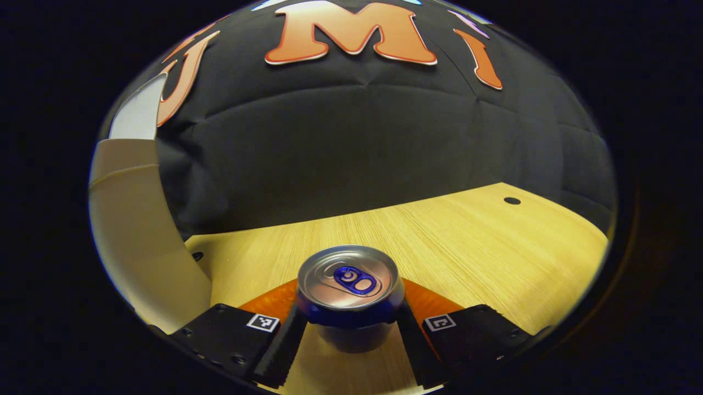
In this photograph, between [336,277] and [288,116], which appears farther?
[288,116]

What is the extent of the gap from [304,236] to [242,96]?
38.6 cm

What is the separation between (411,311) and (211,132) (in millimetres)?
456

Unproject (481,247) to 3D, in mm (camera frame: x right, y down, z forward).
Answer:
(241, 100, 249)

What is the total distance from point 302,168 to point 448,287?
1.210 feet

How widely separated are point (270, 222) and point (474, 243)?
19.12 inches

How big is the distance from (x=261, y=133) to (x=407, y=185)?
372mm

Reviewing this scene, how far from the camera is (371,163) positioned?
38.3 centimetres

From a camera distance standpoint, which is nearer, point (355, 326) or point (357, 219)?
point (355, 326)

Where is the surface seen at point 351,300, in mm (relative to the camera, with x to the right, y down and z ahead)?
(0, 62, 81)

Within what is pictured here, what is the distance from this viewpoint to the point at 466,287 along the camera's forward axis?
0.185 meters

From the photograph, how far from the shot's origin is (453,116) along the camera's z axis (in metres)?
0.333

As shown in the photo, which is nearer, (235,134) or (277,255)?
(235,134)

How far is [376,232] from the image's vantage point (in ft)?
1.251

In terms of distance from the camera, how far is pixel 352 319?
0.253 ft

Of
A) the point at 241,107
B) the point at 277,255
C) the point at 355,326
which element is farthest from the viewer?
the point at 277,255

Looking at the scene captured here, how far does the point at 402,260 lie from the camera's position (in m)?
0.283

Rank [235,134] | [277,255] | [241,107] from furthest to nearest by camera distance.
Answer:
[277,255]
[235,134]
[241,107]

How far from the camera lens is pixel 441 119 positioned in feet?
1.117

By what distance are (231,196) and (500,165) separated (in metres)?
0.834

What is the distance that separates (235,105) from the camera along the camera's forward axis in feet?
0.816

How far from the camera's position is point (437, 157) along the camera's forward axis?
398mm

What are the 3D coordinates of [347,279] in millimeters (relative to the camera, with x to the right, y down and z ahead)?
(-2, 53, 93)
